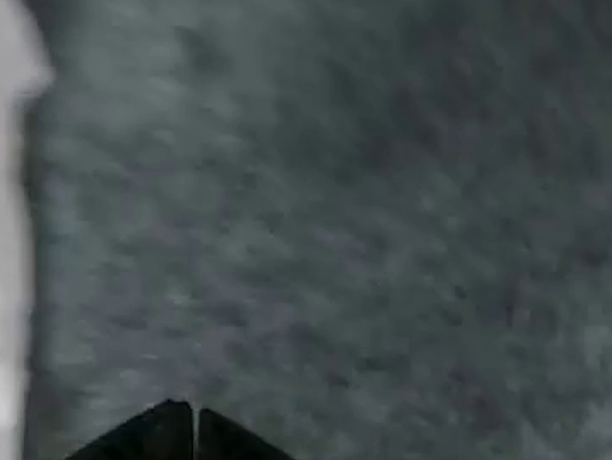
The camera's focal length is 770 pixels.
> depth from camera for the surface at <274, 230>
17.5 centimeters.
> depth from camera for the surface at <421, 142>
17.2 centimeters.
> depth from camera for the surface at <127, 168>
16.8 centimeters.
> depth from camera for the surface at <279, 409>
18.8 centimeters.
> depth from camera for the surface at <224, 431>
12.2 centimeters.
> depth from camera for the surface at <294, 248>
17.7 centimeters.
